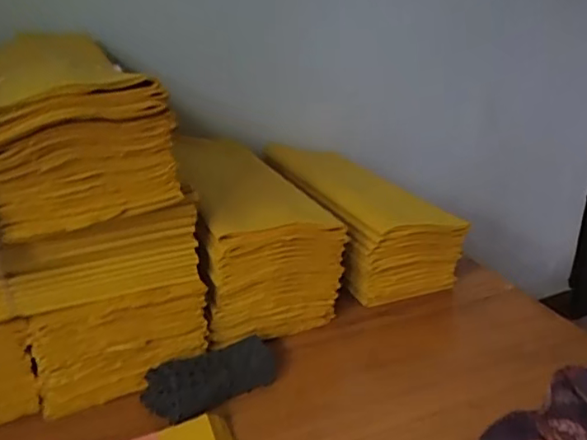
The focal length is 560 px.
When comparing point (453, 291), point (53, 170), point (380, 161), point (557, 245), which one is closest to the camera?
point (53, 170)

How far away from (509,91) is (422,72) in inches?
14.10

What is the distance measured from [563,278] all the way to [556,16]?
665mm

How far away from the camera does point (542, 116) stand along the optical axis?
1.066m

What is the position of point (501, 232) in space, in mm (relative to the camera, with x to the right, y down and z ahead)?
(456, 28, 1218)

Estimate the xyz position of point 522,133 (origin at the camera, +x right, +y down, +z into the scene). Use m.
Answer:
(0.434, -0.164, 1.054)

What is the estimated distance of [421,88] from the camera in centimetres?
69.7

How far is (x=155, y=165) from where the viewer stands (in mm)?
438

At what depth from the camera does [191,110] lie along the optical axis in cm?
76.3

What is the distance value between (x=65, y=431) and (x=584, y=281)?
132.1 cm

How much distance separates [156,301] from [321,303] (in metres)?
0.173

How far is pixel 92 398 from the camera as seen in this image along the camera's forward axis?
1.633 ft

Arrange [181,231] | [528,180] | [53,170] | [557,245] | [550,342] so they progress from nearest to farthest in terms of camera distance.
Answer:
[53,170] → [181,231] → [550,342] → [528,180] → [557,245]

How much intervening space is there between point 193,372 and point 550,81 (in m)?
0.869

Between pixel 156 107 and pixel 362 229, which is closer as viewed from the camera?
pixel 156 107

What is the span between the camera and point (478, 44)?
0.734m

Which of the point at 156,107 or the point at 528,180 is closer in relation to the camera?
the point at 156,107

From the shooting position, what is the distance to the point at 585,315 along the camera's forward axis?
1437 mm

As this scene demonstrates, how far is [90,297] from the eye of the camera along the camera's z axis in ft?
1.552

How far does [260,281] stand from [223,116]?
0.895 ft

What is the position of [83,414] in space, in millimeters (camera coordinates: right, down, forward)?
(-172, 161, 473)

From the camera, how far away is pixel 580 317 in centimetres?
141.9
